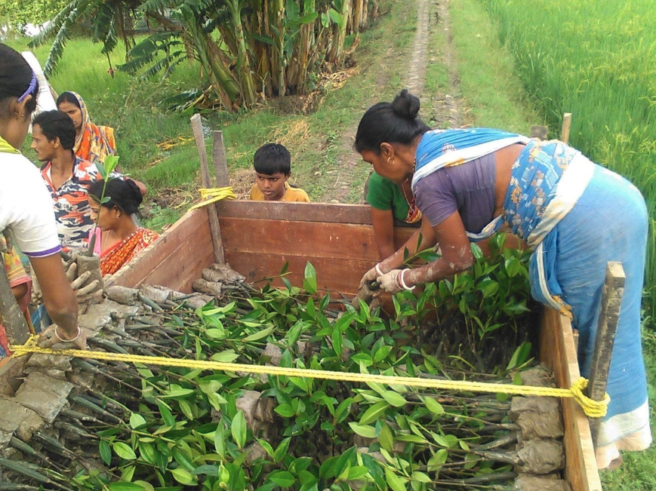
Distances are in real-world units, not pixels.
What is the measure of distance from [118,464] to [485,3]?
46.1ft

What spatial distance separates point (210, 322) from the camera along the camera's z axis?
1768 millimetres

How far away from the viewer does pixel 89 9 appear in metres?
6.44

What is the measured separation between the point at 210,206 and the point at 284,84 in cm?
549

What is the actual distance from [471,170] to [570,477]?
0.92 metres

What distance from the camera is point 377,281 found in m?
2.03

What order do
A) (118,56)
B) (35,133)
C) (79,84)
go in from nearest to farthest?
(35,133)
(79,84)
(118,56)

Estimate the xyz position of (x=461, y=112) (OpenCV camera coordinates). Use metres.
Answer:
(1.64, -1.64, 6.37)

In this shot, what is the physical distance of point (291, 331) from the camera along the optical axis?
1.80m

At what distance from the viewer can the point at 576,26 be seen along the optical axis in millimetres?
7828

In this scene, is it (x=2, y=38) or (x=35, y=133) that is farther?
(x=2, y=38)

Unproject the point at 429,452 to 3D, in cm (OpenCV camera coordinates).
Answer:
(30, 62, 156)

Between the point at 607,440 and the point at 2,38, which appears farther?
the point at 2,38

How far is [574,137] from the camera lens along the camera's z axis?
4.67 metres

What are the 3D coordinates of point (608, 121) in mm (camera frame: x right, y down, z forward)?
(2462, -1085, 4562)

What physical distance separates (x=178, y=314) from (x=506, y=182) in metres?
1.27

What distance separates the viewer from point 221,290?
99.8 inches

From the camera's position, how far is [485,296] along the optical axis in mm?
1820

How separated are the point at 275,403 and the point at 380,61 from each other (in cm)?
891

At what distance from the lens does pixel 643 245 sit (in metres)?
1.62

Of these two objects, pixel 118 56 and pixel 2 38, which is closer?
pixel 118 56

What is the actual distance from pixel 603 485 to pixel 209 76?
6.91 metres

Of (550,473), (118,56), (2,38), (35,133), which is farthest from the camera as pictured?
(2,38)
